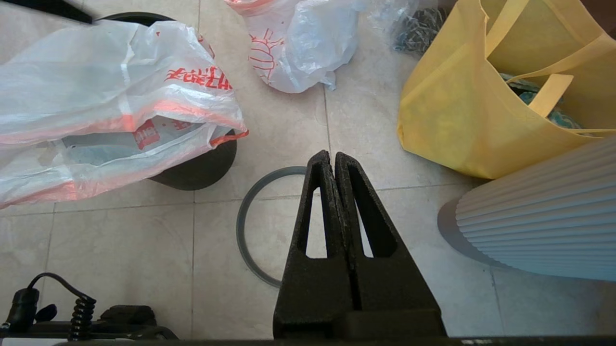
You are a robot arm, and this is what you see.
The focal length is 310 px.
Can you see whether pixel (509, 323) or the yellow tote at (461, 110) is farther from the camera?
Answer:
Pixel (509, 323).
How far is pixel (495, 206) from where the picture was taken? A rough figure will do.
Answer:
45 centimetres.
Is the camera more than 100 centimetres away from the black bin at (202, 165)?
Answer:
No.
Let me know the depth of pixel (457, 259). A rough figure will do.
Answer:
63 centimetres.
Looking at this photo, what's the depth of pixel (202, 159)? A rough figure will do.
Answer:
53 centimetres.
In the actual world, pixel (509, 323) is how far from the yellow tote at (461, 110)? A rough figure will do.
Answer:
43 centimetres.
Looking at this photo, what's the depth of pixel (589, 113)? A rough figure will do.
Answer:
50 centimetres.
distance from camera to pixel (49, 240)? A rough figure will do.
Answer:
64 centimetres.
